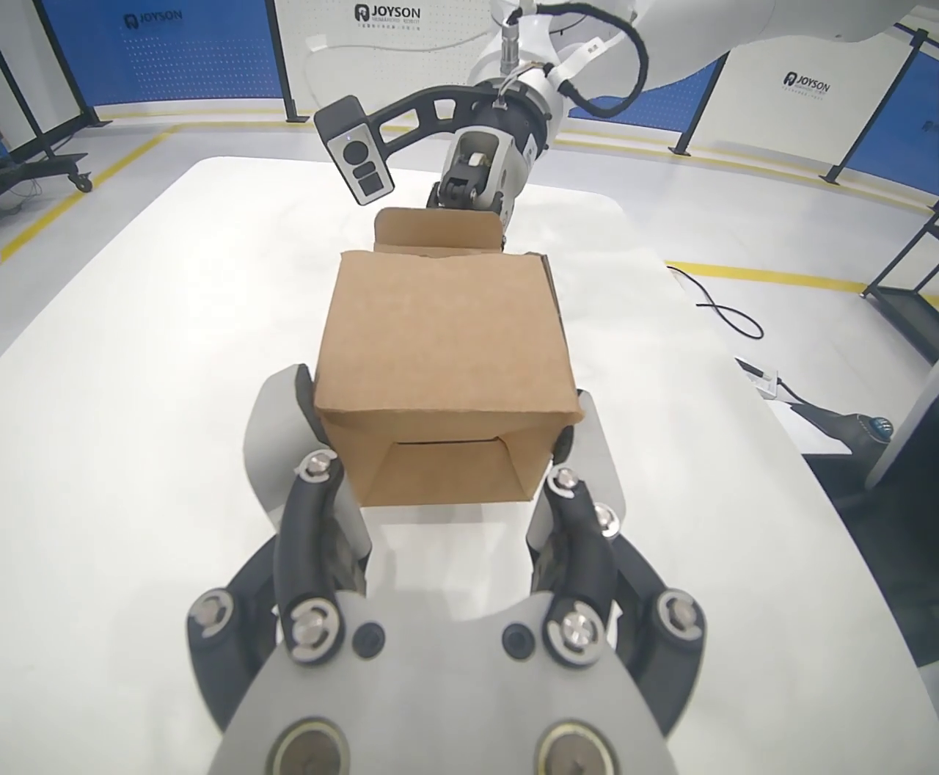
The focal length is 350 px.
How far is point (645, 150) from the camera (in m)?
2.560
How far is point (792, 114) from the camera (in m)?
2.392
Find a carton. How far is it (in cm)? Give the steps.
Position in the image: (445, 344)
Edges: (316, 379), (573, 379)
Size in the image = 573 - 316 = 257 px
Real size: about 7.6 cm
Depth = focal length * real size / size in the image = 350 * 7.6 / 257 = 10.4 cm
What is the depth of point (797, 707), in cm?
14.6
